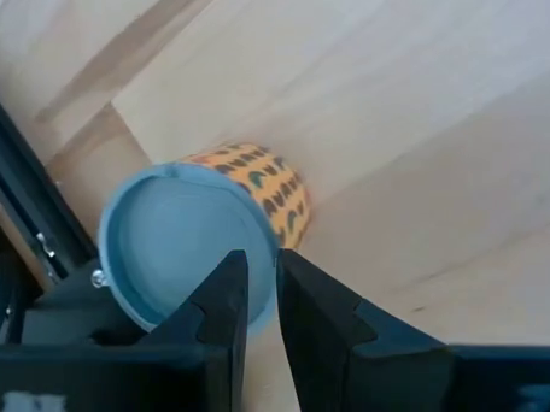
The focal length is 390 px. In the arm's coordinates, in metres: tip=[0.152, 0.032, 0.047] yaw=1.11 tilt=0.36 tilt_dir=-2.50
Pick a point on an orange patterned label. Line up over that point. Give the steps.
Orange patterned label: at (267, 189)
Where the gripper would land: (275, 240)
Gap right in the image: about -0.003 m
Gap up in the image: about 0.017 m
Image right, in the arm's axes = (cos(yaw), sin(yaw)) = (cos(1.11), sin(1.11)) = (0.445, 0.896)
Image up, in the arm's axes = (-sin(yaw), cos(yaw)) = (-0.896, 0.445)
Move = gap right * image right + gap up * image up = -0.003 * (0.445, 0.896) + 0.017 * (-0.896, 0.445) = (-0.017, 0.005) m
New position = tip + move = (0.152, 0.032) + (-0.017, 0.005) = (0.135, 0.037) m
Distance to move = sqrt((-0.017)^2 + 0.005^2) = 0.018 m
Lined up before moving (within 0.02 m)? 0.018 < 0.02, so yes
